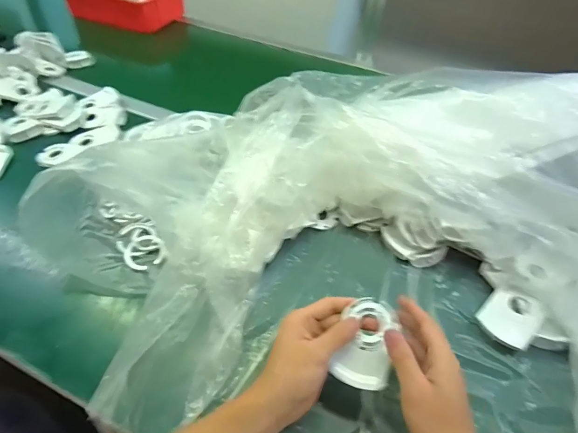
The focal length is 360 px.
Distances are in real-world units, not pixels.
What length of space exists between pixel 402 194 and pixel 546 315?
0.231m

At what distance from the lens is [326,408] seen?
37.1cm

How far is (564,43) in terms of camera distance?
1.856m

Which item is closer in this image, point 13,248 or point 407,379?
point 407,379

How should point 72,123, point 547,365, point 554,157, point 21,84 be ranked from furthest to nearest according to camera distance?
point 21,84, point 72,123, point 554,157, point 547,365

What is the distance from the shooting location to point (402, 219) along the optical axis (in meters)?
0.516

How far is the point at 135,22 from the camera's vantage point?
0.982 metres

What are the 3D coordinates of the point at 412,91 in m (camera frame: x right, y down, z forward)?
(0.185, -0.188, 0.539)

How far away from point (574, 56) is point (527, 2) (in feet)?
1.233

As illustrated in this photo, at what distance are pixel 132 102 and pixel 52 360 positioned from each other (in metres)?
0.525

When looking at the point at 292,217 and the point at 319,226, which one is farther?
the point at 319,226

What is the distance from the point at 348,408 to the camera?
1.208ft

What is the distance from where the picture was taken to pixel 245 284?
442 millimetres

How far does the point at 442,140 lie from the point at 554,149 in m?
0.139

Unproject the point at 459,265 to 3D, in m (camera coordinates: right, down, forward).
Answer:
(0.243, 0.070, 0.511)

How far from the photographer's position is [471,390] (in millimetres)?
397

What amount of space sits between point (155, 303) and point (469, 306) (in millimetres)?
388

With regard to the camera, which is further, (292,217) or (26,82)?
(26,82)

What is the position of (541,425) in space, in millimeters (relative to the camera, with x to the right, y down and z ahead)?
(257, 213, 366)

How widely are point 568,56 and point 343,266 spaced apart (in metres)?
2.135

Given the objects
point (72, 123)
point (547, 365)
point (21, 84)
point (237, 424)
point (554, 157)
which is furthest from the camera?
point (21, 84)

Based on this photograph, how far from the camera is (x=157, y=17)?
102.5 centimetres

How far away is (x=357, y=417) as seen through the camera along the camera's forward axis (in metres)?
0.364
